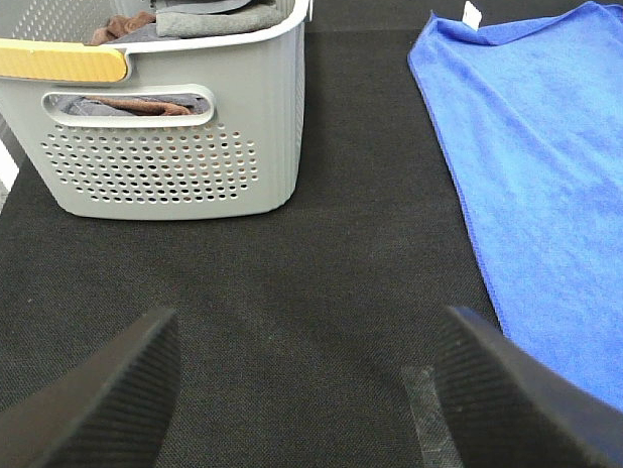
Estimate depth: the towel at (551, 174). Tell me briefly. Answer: Looks like 52.0cm.
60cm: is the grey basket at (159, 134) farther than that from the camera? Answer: No.
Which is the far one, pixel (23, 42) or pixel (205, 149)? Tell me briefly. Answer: The more distant is pixel (205, 149).
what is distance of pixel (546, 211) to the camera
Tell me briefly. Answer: Around 48.9cm.
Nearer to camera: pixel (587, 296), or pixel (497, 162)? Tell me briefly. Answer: The nearer one is pixel (587, 296).
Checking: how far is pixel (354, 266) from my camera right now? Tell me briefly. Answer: I'd say 45.4cm.
